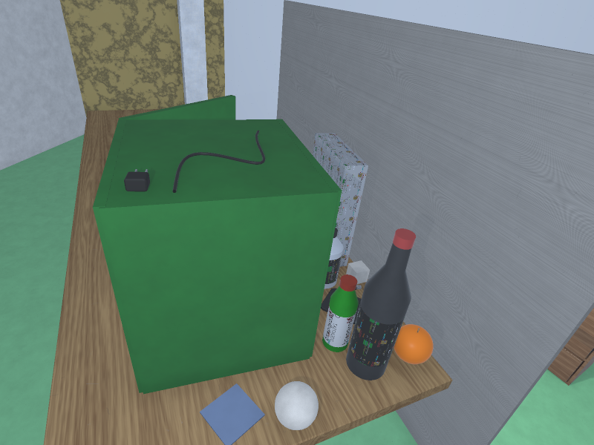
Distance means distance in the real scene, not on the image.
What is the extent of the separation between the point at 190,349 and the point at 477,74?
0.909 metres

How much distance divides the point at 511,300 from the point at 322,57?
1.221 meters

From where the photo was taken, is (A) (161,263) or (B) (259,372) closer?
(A) (161,263)

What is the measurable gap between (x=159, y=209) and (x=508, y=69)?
836 mm

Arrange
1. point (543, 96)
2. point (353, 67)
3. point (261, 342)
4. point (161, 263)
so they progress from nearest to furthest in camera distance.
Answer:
point (161, 263) < point (261, 342) < point (543, 96) < point (353, 67)

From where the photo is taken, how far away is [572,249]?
0.761 m

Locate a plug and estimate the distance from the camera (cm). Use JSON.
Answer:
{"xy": [136, 181], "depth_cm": 43.6}

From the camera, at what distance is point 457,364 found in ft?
3.660

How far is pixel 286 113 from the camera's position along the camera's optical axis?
2045 millimetres

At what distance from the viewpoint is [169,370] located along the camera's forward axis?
1.930ft

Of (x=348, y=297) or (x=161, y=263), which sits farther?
(x=348, y=297)

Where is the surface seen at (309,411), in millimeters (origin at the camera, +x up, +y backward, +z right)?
(-286, -545, 20)

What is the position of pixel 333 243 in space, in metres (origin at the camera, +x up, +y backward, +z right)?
(-0.047, -0.803, 0.082)

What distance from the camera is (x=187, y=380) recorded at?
61.6 cm

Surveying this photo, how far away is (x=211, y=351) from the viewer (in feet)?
1.948

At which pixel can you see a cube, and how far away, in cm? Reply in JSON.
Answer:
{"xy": [358, 271], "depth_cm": 85.9}

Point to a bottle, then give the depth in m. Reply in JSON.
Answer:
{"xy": [341, 314], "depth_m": 0.651}

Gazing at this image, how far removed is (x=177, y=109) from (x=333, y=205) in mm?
434

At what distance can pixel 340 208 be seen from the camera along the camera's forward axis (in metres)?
0.823

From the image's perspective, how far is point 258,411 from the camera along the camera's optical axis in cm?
59.1
